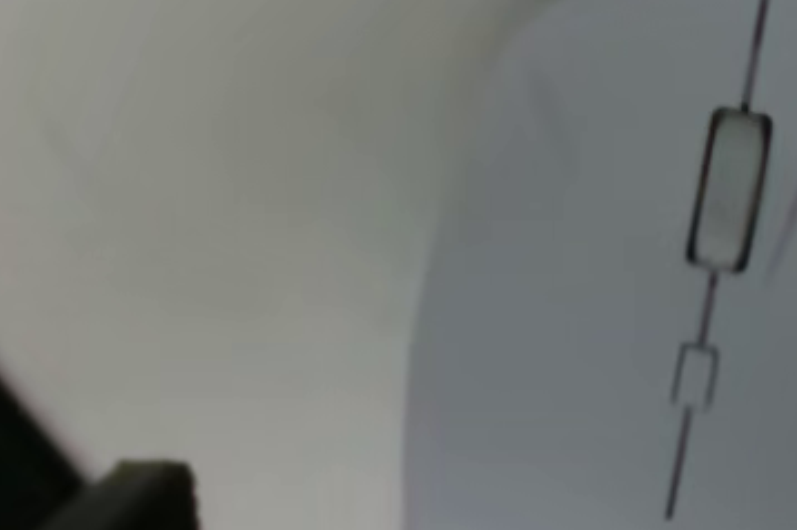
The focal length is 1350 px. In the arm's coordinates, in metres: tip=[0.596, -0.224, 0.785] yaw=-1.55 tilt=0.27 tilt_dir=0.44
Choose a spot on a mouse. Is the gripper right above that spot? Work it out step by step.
Mouse: pixel (704, 352)
Spot straight below the gripper: (639, 371)
Gap right in the picture ≈ 0.007 m
Gap up in the picture ≈ 0.003 m
Picture right, in the arm's axes = (cos(yaw), sin(yaw)) = (cos(-1.55), sin(-1.55)) = (0.021, -1.000)
Picture up, in the arm's axes = (-sin(yaw), cos(yaw)) = (1.000, 0.021)
Move = gap right * picture right + gap up * picture up = 0.007 * (0.021, -1.000) + 0.003 * (1.000, 0.021) = (0.003, -0.007) m
Target = tip + move = (0.596, -0.224) + (0.003, -0.007) = (0.599, -0.231) m
Length of the move = sqrt(0.003^2 + (-0.007)^2) = 0.008 m
Lined up (within 0.02 m)? 0.008 < 0.02, so yes
